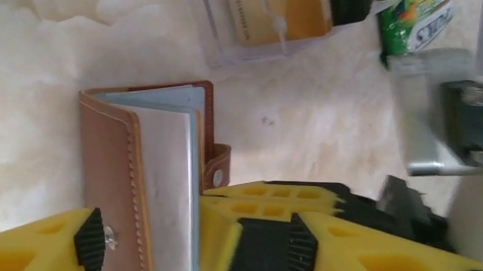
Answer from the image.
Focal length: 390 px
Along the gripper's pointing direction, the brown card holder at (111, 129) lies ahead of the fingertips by 6.7 centimetres.
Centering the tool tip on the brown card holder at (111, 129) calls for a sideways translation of 3.5 centimetres to the left.
